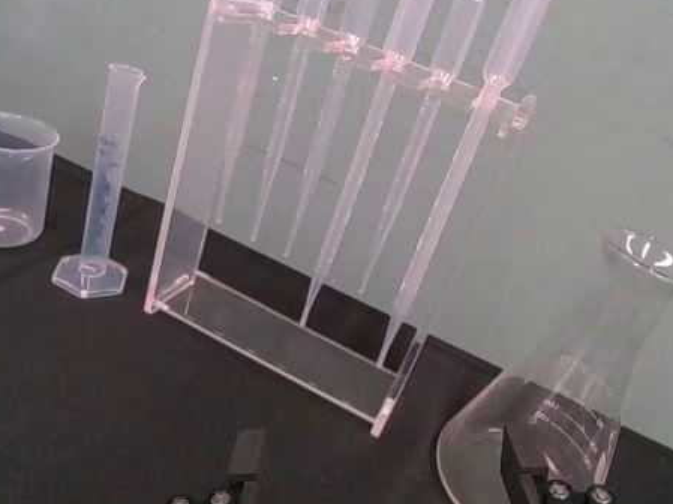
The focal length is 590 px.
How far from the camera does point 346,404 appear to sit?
33.0cm

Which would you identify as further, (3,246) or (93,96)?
(93,96)

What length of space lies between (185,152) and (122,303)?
0.346 feet

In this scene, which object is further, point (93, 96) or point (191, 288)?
point (93, 96)

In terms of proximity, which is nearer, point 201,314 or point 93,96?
point 201,314

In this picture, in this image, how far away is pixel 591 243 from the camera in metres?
0.605

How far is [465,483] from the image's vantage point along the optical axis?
0.952 ft

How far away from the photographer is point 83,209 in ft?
1.403

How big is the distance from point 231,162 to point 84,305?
0.117 meters

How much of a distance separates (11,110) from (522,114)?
809 millimetres

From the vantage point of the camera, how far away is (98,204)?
1.091 feet

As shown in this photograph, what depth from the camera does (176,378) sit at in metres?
0.312

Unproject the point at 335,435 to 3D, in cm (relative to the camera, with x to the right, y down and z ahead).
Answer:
(-0.1, 9.6, 31.2)

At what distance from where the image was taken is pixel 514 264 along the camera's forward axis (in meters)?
0.645

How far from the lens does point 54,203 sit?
1.382ft

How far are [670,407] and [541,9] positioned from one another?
0.550m

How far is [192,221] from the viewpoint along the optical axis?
0.344 meters

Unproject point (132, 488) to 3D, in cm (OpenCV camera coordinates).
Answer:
(-8.6, 10.0, 25.2)

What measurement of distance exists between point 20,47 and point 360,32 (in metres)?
0.704

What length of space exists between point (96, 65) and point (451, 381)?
0.629 m

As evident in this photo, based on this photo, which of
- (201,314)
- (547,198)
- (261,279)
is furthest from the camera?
(547,198)

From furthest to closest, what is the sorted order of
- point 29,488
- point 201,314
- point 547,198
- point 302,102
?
point 302,102 → point 547,198 → point 201,314 → point 29,488

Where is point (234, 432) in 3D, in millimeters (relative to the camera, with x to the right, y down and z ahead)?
(-50, 89, 293)
